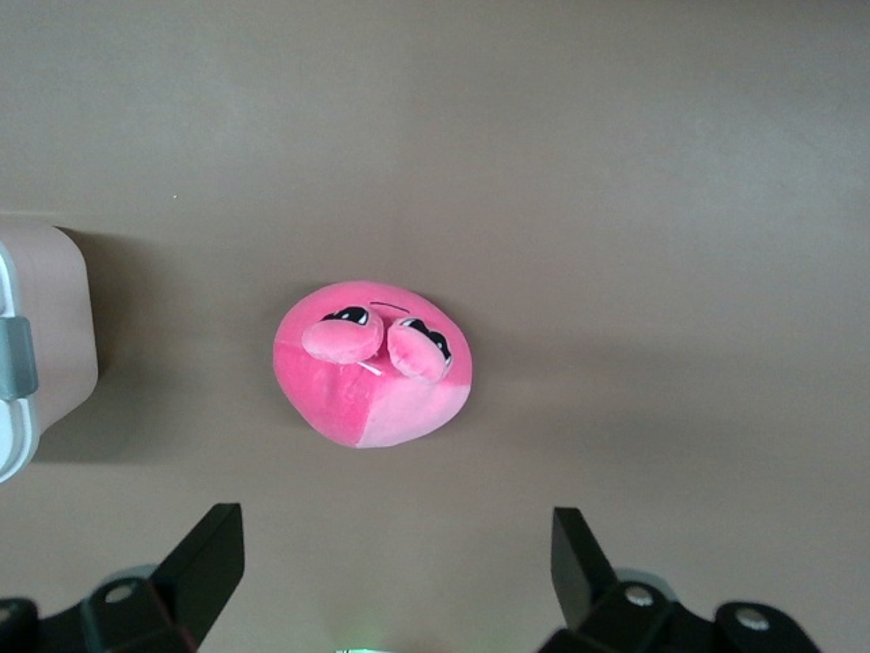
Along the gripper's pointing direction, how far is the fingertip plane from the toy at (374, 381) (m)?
About 0.263 m.

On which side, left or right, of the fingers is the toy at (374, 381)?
Pretty sure it's left.

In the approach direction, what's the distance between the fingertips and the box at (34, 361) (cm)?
26.3 cm or so.

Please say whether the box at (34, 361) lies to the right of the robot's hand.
no

